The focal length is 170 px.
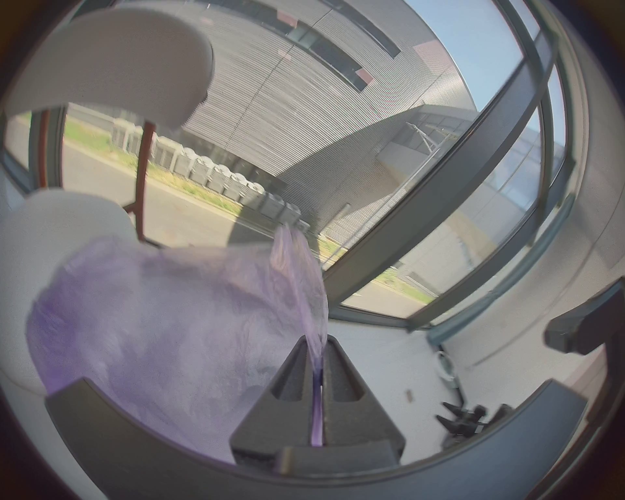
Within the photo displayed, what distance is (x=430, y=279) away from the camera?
116.4 centimetres

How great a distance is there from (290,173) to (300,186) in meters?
0.06

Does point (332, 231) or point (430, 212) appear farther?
point (332, 231)

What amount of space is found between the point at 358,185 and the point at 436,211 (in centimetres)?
29.0

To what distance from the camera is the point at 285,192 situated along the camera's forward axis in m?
0.55

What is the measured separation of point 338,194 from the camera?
58.8 centimetres

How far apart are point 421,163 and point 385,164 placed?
0.16 m

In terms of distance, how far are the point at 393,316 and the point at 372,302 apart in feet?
1.82

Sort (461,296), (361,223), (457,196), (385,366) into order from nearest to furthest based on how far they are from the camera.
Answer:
(457,196)
(361,223)
(385,366)
(461,296)

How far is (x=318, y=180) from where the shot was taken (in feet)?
1.78

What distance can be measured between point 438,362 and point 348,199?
2423 mm

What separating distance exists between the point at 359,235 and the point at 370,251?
94 mm

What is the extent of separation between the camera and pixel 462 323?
1.66m

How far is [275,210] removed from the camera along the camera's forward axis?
586 millimetres

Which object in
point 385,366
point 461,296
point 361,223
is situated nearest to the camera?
point 361,223

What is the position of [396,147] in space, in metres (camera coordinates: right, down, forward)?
(0.285, -0.352, 0.486)

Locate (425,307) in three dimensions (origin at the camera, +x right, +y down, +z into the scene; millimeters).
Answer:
(1231, 618, 1581)

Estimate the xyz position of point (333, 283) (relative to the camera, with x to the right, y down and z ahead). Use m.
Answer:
(0.096, 0.151, 0.778)

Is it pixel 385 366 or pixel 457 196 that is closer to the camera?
pixel 457 196

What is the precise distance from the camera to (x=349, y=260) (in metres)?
0.75

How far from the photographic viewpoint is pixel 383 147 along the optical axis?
1.601 feet

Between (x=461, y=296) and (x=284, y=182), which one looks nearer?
(x=284, y=182)
